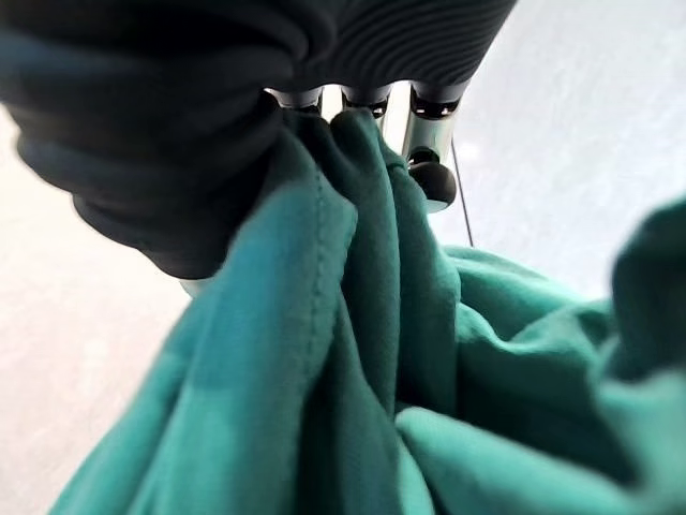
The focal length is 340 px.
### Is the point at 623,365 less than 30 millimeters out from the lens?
nope

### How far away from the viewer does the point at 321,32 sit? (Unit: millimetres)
56 millimeters

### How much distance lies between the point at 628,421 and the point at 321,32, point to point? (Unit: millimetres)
91 millimeters

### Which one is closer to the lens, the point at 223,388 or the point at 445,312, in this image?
the point at 223,388

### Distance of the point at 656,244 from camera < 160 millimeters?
yep

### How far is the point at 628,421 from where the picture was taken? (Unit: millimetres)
66 millimeters

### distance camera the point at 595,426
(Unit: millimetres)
69 millimeters

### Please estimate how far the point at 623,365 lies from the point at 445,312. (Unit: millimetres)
36 millimeters

